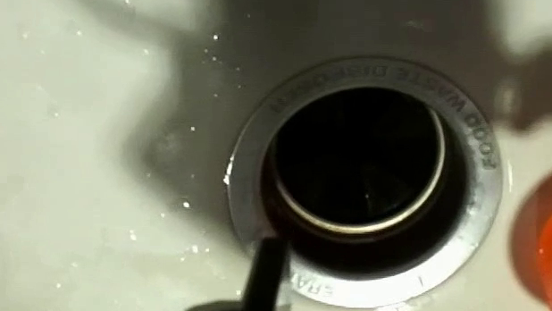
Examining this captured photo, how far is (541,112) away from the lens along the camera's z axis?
252 mm

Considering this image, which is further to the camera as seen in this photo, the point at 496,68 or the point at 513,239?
the point at 513,239

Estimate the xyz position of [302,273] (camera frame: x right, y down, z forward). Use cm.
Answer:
(1.2, 5.2, 28.4)

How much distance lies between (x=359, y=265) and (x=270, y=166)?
0.200 ft

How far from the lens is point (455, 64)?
0.25 m

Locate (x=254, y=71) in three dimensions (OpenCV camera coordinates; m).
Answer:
(-0.008, -0.031, 0.249)

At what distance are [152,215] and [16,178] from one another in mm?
52

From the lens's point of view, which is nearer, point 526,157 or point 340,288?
point 526,157

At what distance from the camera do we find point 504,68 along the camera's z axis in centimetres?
24.6

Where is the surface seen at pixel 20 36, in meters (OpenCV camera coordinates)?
(-0.089, -0.041, 0.243)

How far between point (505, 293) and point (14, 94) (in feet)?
0.71

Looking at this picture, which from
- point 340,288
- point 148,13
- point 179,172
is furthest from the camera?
point 340,288

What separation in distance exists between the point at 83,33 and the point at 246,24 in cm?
5.8

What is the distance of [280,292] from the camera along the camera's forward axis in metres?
0.13

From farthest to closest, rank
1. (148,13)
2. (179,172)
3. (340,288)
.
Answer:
1. (340,288)
2. (179,172)
3. (148,13)

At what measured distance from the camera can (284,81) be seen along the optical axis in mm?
251

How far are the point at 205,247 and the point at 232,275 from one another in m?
0.02

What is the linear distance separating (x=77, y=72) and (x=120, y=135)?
0.03 m

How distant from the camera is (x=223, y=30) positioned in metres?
0.24

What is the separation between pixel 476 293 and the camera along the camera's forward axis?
284mm

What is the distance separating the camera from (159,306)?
286 mm

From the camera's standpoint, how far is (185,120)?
256mm

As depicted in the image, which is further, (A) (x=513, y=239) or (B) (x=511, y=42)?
(A) (x=513, y=239)
